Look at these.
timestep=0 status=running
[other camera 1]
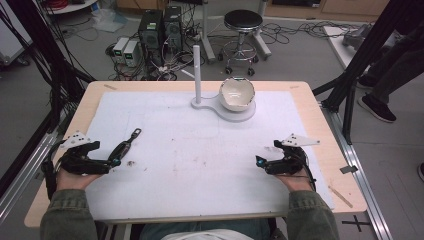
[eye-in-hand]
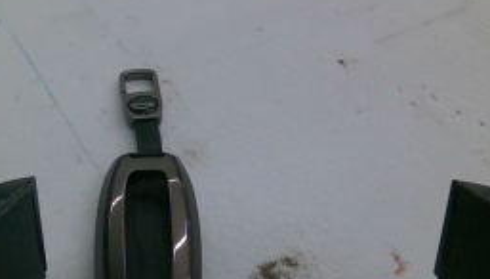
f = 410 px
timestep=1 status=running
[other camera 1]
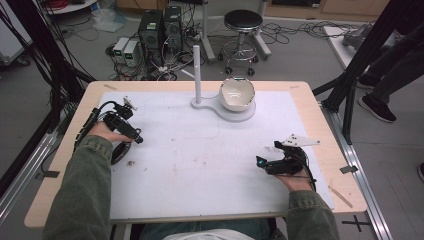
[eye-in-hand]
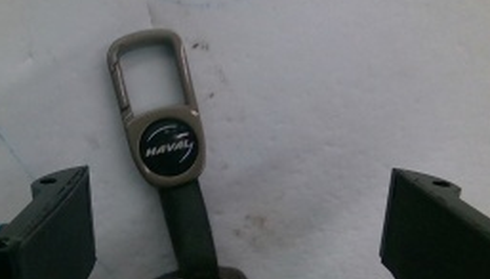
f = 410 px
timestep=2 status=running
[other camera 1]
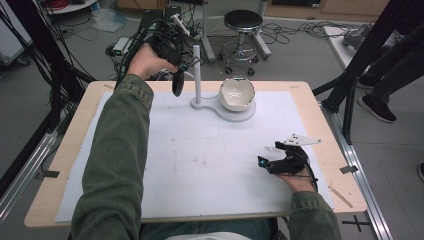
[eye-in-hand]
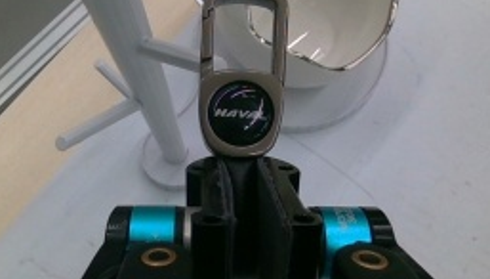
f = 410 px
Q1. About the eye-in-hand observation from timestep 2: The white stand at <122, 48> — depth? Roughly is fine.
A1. 19 cm

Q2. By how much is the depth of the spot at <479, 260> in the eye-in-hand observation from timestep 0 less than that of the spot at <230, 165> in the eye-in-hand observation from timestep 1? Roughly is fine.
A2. 3 cm

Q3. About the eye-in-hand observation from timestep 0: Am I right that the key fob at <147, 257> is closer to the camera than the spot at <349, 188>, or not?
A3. yep

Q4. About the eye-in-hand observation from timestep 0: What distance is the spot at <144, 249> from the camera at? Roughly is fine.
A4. 15 cm

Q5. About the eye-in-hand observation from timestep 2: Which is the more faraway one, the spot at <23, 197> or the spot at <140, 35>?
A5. the spot at <23, 197>

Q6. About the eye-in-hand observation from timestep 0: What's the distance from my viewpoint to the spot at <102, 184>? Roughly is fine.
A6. 18 cm

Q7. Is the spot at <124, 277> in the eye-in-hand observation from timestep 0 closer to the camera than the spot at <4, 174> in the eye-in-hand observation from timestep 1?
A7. nope

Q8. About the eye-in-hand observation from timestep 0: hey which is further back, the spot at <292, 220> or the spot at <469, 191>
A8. the spot at <292, 220>

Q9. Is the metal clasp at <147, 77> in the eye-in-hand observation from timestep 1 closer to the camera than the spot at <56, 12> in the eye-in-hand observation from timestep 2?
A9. yep

